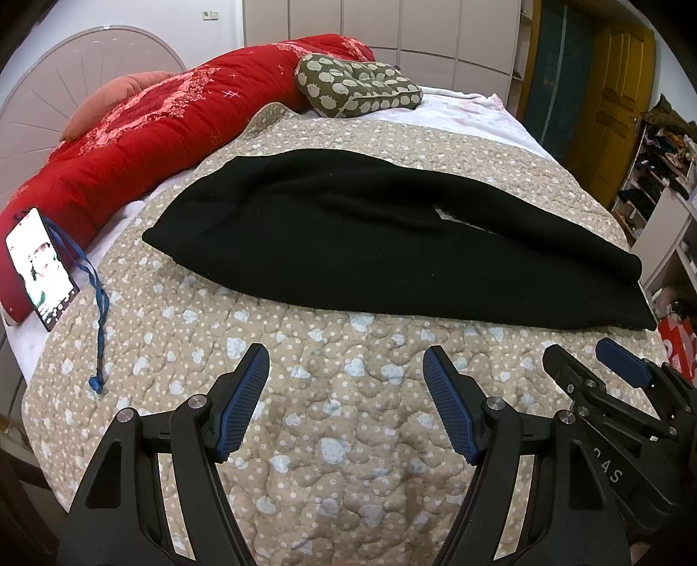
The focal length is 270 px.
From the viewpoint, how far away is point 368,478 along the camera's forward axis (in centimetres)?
12.5

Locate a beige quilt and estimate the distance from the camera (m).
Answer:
(305, 414), 0.152 m

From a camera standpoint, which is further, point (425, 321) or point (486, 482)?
point (425, 321)

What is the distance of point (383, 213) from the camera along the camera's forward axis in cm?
26.2

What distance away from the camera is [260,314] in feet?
0.653

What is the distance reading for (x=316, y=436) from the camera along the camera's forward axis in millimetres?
142

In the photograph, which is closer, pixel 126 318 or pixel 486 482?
pixel 486 482

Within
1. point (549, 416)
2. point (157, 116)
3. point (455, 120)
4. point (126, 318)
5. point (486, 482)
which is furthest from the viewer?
point (455, 120)

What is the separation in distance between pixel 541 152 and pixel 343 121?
21.87 inches

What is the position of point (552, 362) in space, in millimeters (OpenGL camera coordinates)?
(125, -47, -121)

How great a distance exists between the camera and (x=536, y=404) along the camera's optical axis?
0.481 ft

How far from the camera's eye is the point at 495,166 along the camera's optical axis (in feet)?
1.309

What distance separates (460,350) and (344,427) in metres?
0.100

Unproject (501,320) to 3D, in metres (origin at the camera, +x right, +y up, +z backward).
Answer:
(0.130, -0.030, -0.194)

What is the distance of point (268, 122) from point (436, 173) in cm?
42.4

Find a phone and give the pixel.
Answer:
(39, 270)

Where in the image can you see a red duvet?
[153, 131]

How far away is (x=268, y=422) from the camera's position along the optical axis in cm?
14.6

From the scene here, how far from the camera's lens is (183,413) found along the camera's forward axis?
0.215 feet

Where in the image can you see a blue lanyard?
[98,301]

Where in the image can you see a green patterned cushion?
(357, 85)

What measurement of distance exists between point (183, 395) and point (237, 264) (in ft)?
0.373
